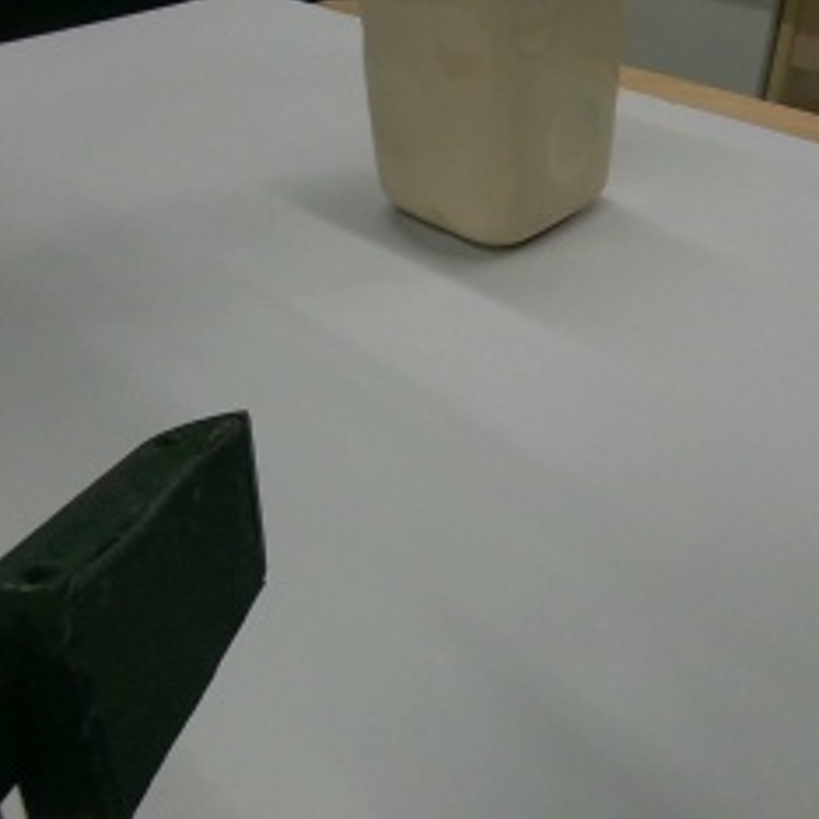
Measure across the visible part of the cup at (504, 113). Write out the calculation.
Actual span: about 9.5 cm
Opposite edges: (372, 113), (614, 113)
Span in the image = 614 - 372 = 242 px
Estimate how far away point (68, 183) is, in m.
0.354
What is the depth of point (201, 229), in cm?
32.0
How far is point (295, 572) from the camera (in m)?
0.188
